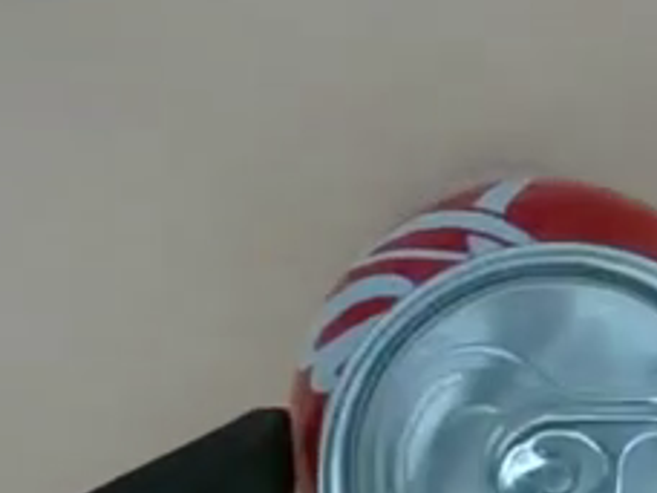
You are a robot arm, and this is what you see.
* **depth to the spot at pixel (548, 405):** 11 cm.
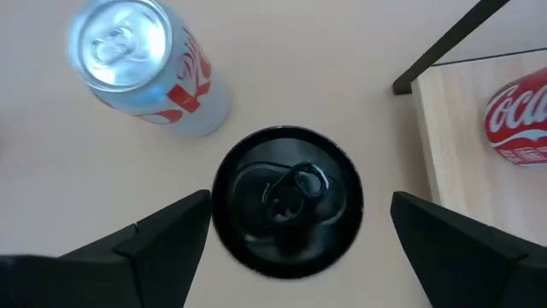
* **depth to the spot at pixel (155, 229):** 7 cm.
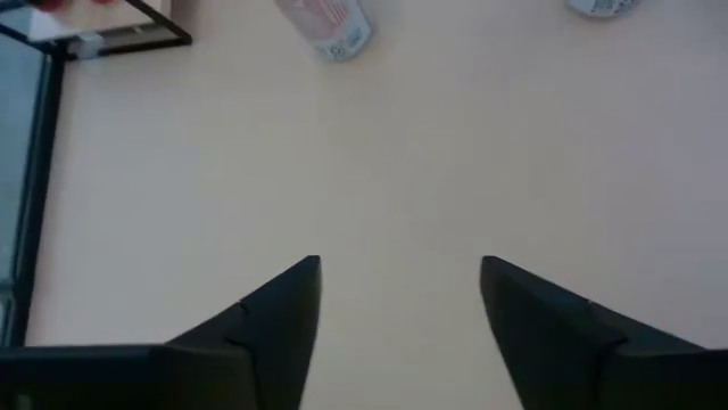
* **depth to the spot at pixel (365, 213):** 34 cm.
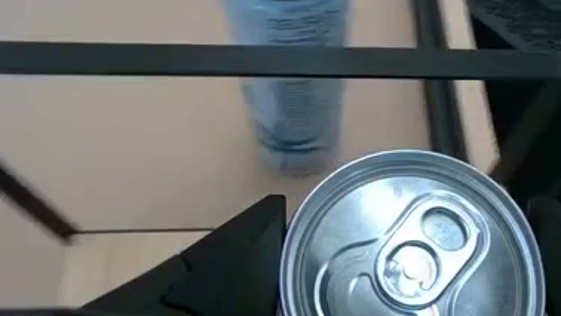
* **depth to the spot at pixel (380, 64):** 13 cm.
